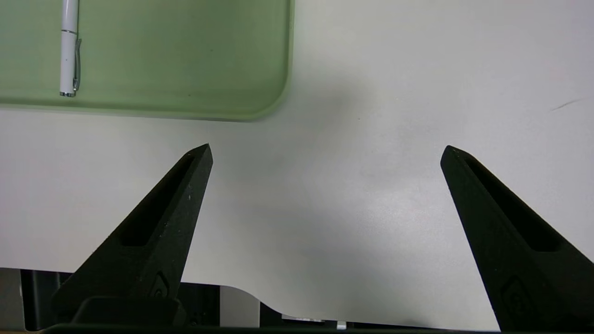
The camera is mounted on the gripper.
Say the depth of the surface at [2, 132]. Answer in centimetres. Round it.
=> 25
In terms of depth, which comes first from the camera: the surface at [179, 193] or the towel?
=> no towel visible
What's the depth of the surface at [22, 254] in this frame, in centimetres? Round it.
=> 26
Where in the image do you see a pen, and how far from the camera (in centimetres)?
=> [68, 47], 23 cm
